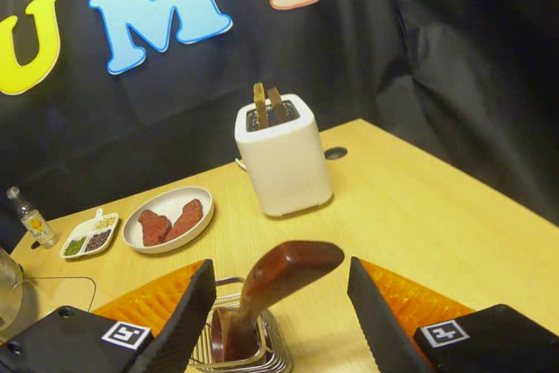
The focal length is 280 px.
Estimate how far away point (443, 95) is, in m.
0.671
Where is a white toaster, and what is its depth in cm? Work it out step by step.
Pixel: (281, 149)
Opposite edges: (244, 165), (320, 144)
Size in the image = sqrt((320 - 244)^2 + (165 - 144)^2) = 79 px
Physical size: about 11.1 cm
Distance = focal length * physical size / size in the image = 280 * 11.1 / 79 = 39.3 cm
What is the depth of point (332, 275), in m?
0.284
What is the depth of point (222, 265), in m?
0.345
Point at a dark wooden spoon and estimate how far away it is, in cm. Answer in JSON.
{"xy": [231, 339], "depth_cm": 13.8}
